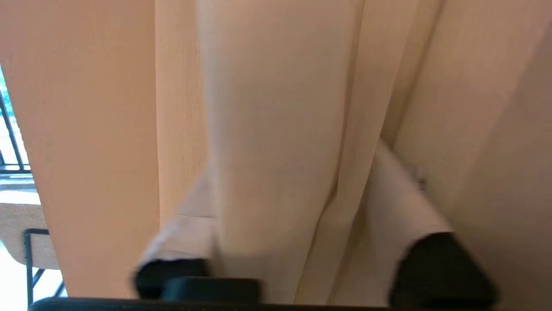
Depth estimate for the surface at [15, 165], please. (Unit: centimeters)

about 173.3 cm

